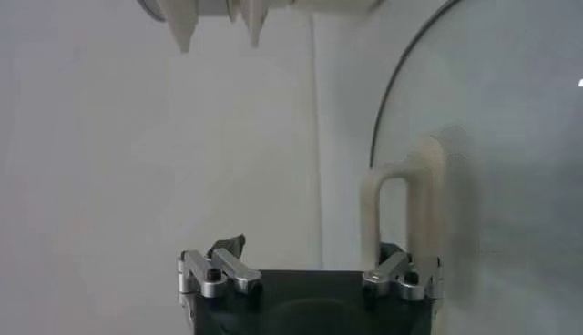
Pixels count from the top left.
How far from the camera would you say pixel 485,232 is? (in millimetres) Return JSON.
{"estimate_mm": 180}
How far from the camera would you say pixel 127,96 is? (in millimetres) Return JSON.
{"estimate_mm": 554}
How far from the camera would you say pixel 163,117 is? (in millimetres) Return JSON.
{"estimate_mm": 562}
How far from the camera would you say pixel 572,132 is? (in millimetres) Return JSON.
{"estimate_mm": 130}
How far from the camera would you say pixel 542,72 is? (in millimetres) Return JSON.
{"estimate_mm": 141}
